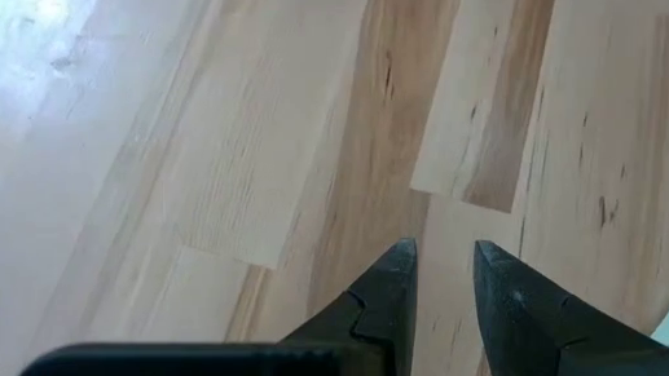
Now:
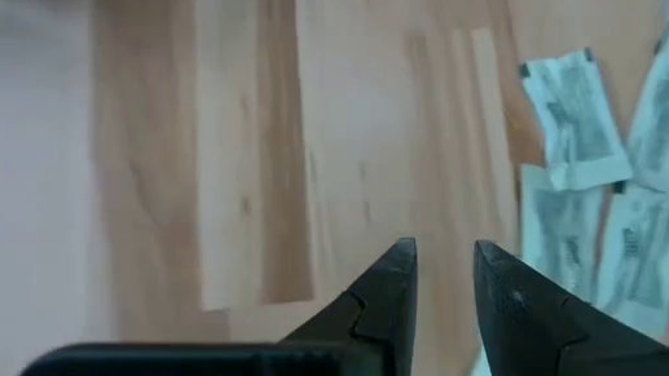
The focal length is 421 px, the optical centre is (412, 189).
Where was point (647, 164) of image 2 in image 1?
out of view
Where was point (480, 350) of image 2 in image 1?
[661, 319]
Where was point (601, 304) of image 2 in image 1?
out of view
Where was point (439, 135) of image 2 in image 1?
[668, 108]
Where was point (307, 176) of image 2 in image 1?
[535, 106]
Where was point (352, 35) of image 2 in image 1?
[607, 2]
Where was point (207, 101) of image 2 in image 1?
[465, 20]
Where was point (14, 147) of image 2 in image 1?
[304, 13]
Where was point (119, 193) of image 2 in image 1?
[372, 70]
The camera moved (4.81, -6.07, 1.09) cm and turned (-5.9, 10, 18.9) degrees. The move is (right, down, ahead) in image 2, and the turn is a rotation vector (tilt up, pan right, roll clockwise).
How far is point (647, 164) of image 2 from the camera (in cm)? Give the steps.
Match in image 1: out of view, so can't triangulate
Estimated depth: about 18.3 cm
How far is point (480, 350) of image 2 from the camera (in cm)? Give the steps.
Match in image 1: (661, 319)
Lens distortion: small
Corrected for the turn = (661, 319) rotated by (5.9, -10, -18.9) degrees = (587, 198)
Disparity in y = 198 - 350 = -152 px
Pixels from centre = 198 - 189 = 9 px
Depth = (focal length * move down - pixels from centre * move ahead) / disparity = (421 * (-6.07) - 9 * 1.09) / (-152) = (-2555.47 - 9.81) / (-152) = -2565.28 / (-152) = 16.9 cm
